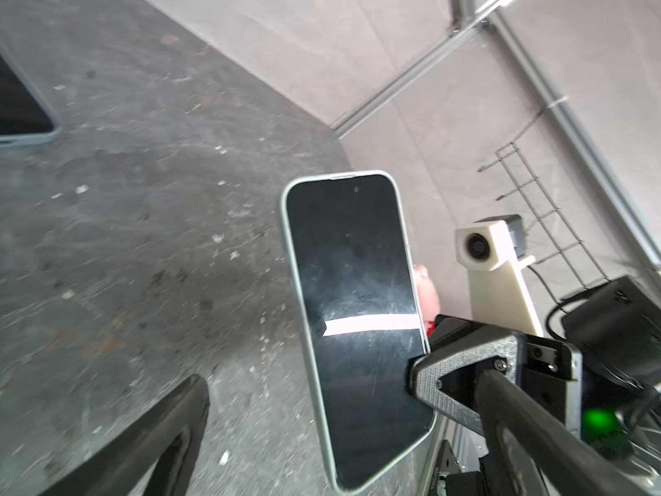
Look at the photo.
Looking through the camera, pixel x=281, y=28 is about 51 cm away.
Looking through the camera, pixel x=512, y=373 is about 18 cm away.
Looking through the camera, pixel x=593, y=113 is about 55 cm away.
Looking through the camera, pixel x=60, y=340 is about 18 cm away.
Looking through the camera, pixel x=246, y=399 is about 25 cm away.
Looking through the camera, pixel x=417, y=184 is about 75 cm away.
